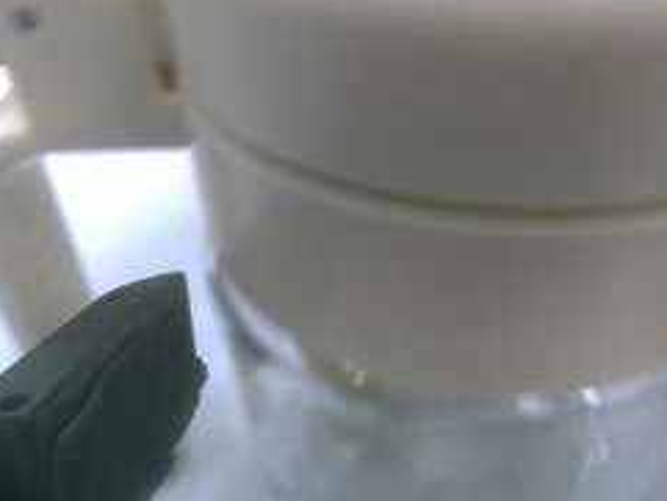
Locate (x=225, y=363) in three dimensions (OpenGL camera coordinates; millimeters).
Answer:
(-27, -29, -159)

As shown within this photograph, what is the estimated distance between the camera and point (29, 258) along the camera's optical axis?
0.313ft

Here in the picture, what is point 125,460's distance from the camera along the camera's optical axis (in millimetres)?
75

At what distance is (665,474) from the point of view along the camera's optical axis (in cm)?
12.6

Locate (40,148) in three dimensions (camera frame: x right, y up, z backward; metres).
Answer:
(-0.036, 0.013, -0.079)

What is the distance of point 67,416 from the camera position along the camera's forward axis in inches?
2.56

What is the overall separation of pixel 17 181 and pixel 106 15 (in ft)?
0.106

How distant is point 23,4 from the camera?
2.61 inches

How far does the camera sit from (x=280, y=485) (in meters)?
0.132

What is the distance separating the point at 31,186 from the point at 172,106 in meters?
0.031

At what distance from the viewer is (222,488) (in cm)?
13.3

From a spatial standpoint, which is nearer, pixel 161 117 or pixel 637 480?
pixel 161 117

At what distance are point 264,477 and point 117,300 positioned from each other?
6.6 centimetres

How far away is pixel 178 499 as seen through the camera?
132mm

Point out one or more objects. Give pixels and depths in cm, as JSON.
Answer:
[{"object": "side handle", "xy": [9, 231], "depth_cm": 9.1}]

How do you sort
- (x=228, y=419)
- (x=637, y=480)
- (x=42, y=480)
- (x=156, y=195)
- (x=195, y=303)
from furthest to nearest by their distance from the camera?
(x=156, y=195) → (x=195, y=303) → (x=228, y=419) → (x=637, y=480) → (x=42, y=480)

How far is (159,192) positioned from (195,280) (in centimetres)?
5.1

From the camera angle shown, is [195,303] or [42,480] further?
[195,303]
